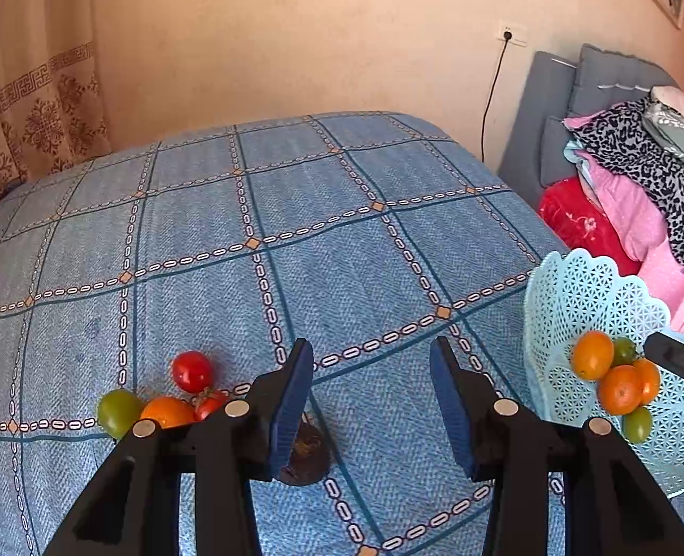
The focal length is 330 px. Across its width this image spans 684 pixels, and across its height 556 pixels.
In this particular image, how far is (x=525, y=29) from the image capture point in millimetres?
914

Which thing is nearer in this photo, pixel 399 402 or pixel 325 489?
pixel 325 489

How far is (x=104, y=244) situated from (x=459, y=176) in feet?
1.377

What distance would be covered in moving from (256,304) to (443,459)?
174mm

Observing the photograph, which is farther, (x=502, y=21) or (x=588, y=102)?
(x=588, y=102)

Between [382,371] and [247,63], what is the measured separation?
103.3cm

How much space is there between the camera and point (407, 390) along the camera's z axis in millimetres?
208

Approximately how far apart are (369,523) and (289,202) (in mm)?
290

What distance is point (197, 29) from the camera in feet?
2.321

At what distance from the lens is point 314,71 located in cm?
93.7

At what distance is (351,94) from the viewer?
103.1 cm

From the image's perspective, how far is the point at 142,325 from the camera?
0.225m

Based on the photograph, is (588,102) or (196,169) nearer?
(196,169)

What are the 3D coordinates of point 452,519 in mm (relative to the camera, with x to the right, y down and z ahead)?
(63, 149, 151)

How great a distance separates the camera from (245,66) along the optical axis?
854 millimetres

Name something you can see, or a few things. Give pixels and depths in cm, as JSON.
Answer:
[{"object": "round dark brown fruit", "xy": [304, 453], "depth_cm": 16.1}]

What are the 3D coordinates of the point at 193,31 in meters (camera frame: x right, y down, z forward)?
(-0.478, -0.736, 0.709)

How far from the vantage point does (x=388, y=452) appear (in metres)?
0.182
